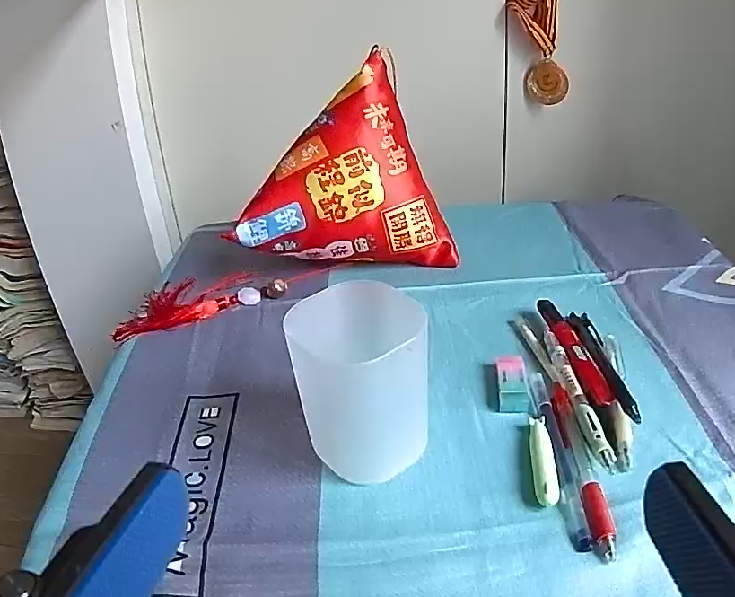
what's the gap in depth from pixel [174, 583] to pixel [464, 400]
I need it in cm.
11
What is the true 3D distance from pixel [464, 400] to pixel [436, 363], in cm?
4
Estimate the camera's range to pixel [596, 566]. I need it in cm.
24
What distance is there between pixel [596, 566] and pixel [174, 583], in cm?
22
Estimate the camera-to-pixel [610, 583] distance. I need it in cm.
23
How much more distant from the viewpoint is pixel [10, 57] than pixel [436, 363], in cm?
23
